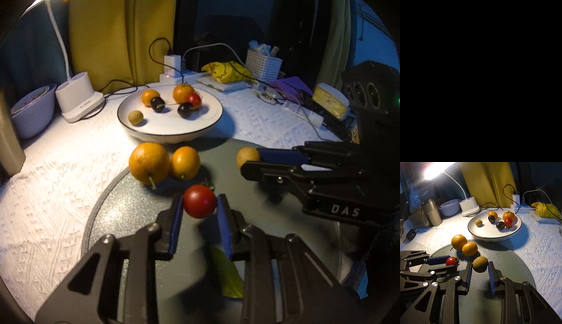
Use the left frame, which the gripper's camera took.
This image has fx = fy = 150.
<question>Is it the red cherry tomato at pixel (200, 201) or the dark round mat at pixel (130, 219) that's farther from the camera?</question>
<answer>the dark round mat</answer>
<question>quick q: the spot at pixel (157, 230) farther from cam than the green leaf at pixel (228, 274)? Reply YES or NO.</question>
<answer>NO</answer>
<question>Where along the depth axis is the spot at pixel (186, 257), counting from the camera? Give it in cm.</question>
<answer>11.5 cm</answer>
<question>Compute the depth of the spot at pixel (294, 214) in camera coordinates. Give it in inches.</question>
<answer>5.9 in</answer>
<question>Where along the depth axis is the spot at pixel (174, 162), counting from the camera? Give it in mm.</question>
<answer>154 mm</answer>
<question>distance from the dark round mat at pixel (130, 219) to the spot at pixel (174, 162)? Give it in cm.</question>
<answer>7.4 cm</answer>
